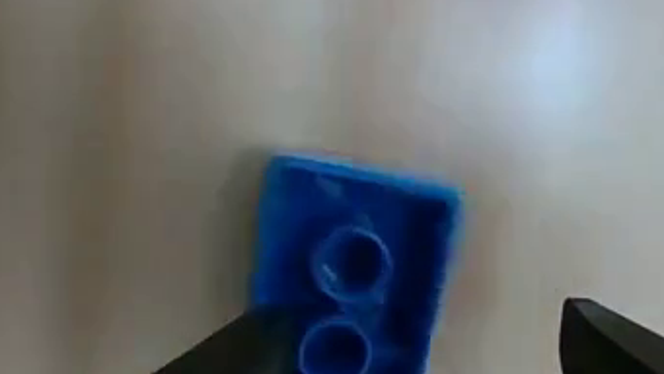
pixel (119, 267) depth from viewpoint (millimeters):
117
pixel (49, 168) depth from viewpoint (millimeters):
113
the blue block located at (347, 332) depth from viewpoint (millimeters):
106
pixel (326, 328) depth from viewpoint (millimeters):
105
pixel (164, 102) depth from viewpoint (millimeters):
113
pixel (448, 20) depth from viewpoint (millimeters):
116
